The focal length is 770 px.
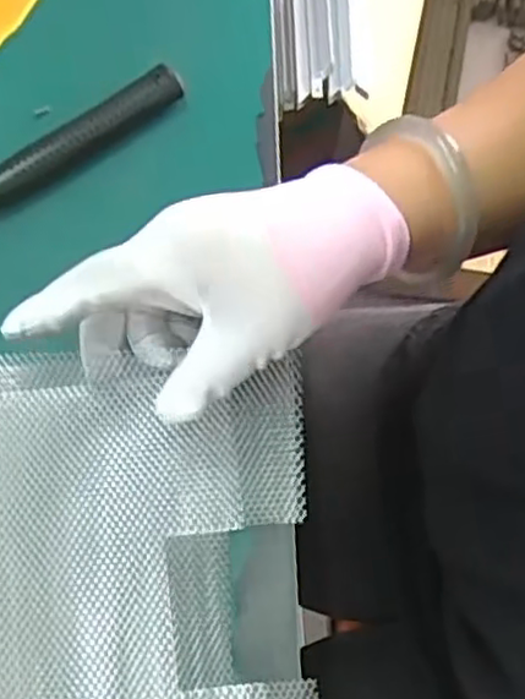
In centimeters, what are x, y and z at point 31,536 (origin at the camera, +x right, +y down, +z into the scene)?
(-11.6, 9.4, 36.8)

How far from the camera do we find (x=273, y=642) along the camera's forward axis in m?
0.36

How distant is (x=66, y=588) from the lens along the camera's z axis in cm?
36.5

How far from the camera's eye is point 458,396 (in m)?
0.34

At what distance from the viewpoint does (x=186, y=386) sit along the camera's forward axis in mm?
348

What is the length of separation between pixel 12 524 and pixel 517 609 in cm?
23.6

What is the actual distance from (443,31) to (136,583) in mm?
1123

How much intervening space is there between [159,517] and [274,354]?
0.335ft

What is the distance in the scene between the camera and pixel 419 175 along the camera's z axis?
37.2 cm

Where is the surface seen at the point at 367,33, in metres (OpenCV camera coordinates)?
(0.122, -0.368, 1.016)

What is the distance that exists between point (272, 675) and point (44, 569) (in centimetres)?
12.5

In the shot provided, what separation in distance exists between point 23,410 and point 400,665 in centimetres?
32.1

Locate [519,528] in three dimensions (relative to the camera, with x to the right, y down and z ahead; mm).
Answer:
(97, 69, 290)

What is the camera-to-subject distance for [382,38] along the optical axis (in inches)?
40.84

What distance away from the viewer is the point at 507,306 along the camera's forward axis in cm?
31.9

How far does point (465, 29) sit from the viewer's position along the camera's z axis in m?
1.28

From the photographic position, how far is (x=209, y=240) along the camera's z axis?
1.123 feet

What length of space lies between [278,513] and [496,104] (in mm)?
220
